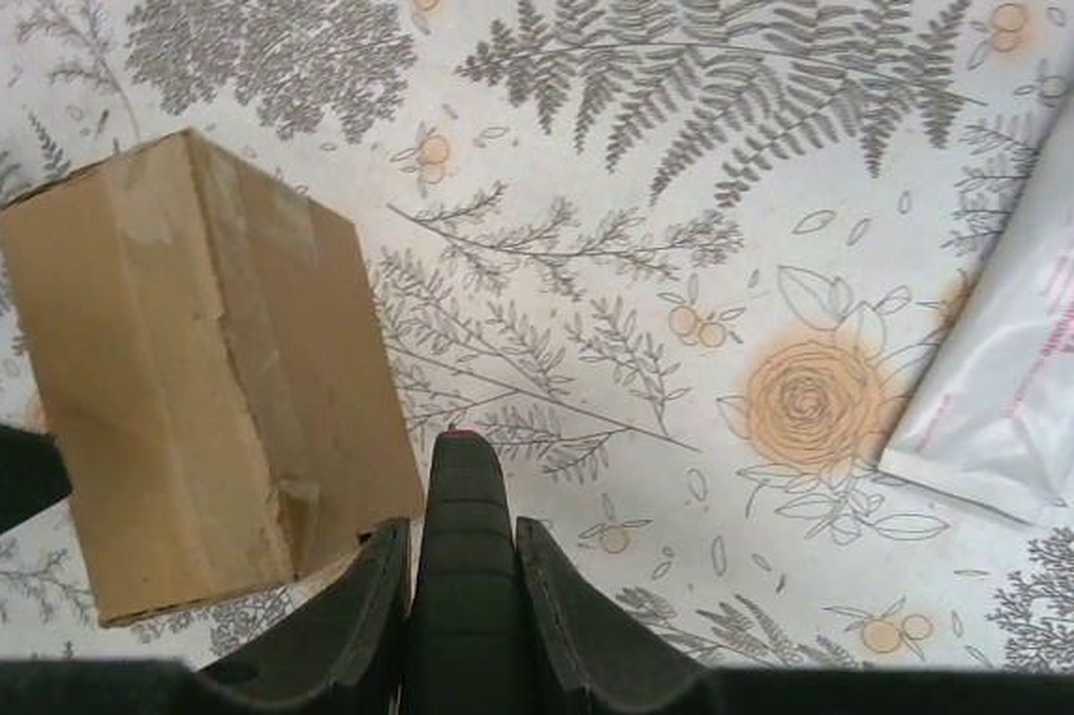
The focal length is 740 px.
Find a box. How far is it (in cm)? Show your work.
Position in the image: (196, 303)
Endpoints: (151, 142), (270, 584)
Apparent size = √((270 - 151)² + (584 - 142)²) = 458 px
True size ≈ 10.6 cm
Distance from the camera = focal length × true size / apparent size = 740 × 10.6 / 458 = 17.1 cm
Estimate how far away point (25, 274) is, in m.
0.18
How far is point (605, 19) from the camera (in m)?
0.24
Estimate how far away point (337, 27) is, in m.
0.27
